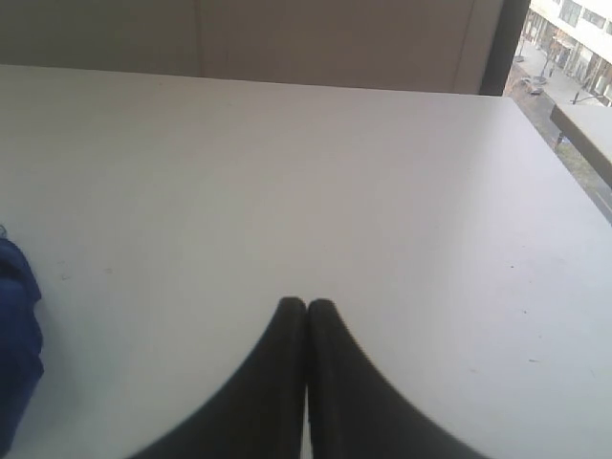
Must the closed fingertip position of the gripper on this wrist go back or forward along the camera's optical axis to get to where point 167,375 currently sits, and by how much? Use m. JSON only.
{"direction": "forward", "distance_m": 0.169}

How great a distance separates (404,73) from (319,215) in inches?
19.37

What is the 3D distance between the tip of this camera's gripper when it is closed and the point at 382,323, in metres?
0.223

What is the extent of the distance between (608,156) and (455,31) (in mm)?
345

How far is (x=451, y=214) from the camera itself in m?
0.446

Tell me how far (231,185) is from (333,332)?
0.386 metres

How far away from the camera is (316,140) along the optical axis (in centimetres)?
56.8

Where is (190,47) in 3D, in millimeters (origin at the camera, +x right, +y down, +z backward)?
(-183, -259, -761)

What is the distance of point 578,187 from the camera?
49.5 centimetres

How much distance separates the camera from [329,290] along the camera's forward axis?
1.166 feet

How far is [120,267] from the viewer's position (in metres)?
0.368

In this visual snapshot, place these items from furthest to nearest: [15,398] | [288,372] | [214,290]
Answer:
[214,290]
[15,398]
[288,372]

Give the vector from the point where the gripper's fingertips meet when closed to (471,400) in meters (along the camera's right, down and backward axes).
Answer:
(0.100, 0.083, -0.164)

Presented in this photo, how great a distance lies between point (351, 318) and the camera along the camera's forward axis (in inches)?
13.11

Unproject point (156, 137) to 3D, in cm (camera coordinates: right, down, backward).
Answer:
(-17.4, -8.4, -55.7)

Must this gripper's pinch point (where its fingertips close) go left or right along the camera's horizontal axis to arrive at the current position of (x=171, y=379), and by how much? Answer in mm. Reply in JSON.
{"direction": "left", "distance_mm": 80}

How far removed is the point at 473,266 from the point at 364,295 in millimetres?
100

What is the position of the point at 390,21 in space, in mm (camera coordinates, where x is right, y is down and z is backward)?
(141, -306, -776)

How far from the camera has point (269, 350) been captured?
89 millimetres

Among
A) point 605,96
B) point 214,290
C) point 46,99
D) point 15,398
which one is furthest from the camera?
point 605,96

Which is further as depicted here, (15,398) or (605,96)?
(605,96)

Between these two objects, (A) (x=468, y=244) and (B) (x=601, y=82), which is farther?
(B) (x=601, y=82)

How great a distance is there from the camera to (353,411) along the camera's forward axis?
70 millimetres

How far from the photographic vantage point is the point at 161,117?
604mm

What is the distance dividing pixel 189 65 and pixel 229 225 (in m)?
0.456

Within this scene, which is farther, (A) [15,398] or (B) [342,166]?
(B) [342,166]

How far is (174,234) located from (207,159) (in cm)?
13.7
